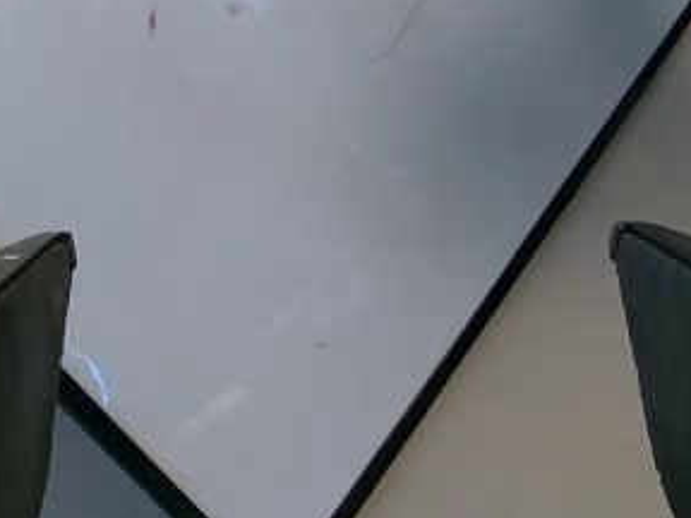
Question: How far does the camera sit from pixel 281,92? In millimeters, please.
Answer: It's roughly 244mm from the lens.

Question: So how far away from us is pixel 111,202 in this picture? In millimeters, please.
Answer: About 210mm from the camera.

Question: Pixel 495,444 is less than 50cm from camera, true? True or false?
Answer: true

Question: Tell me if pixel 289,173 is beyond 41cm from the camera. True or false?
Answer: false

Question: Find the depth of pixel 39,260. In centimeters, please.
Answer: About 10.4cm.

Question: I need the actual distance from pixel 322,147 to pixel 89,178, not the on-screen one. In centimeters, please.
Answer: They're about 6.5cm apart.

